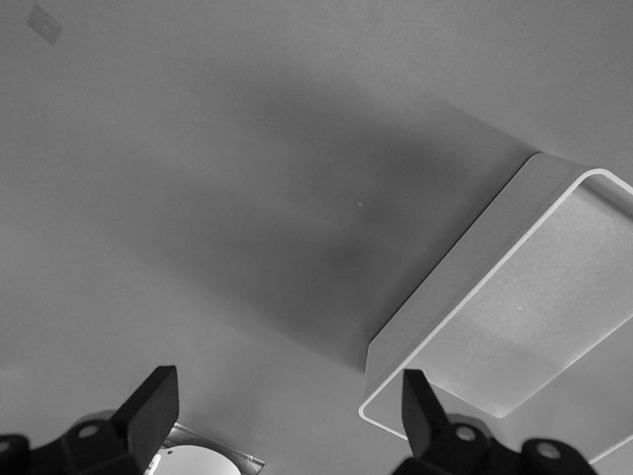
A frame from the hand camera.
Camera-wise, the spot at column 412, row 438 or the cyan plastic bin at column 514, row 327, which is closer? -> the spot at column 412, row 438
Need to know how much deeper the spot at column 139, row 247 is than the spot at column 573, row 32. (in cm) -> about 14.3 cm
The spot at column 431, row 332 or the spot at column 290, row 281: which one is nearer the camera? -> the spot at column 431, row 332
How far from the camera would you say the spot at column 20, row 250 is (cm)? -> about 49.0 cm
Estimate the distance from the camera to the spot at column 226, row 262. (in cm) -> about 46.3 cm
